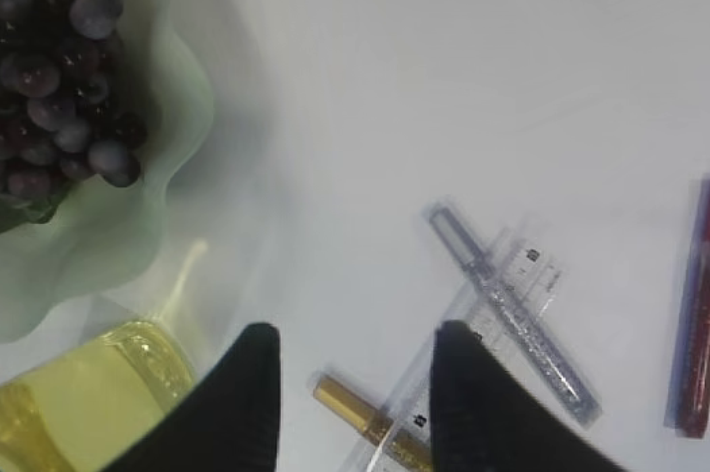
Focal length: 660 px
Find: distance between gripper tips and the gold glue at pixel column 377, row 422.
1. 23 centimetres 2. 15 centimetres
1
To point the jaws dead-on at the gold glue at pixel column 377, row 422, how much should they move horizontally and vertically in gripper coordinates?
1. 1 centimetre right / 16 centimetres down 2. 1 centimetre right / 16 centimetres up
1
